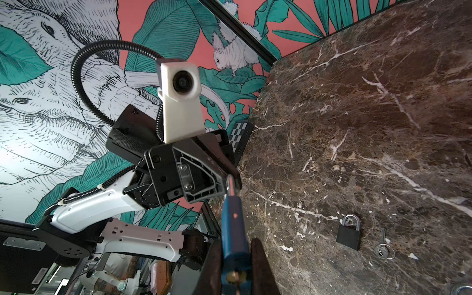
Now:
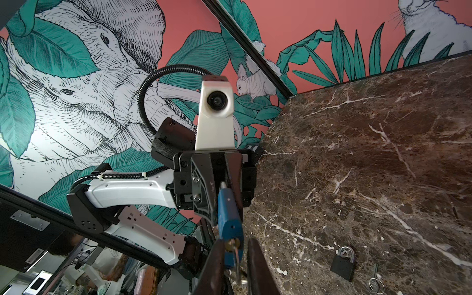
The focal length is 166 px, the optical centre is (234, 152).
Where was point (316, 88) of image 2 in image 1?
[301, 46]
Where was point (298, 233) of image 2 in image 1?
[299, 207]
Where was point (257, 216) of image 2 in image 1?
[256, 196]
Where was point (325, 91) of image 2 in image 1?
[311, 48]
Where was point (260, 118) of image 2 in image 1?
[246, 91]
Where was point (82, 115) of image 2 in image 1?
[47, 124]
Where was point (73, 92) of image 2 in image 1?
[28, 100]
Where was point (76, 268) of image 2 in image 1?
[87, 276]
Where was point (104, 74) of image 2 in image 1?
[59, 72]
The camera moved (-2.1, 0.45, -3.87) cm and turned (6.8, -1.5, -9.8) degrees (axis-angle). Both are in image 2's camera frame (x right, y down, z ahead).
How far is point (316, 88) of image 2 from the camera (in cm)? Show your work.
Same point in image 1: (301, 46)
Lens distortion: small, but non-square pixels can throw off triangulation
Estimated depth ≈ 73.1 cm
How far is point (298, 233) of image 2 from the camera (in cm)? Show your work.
Same point in image 1: (299, 207)
Lens distortion: small, but non-square pixels can throw off triangulation
Estimated depth ≈ 39.5 cm
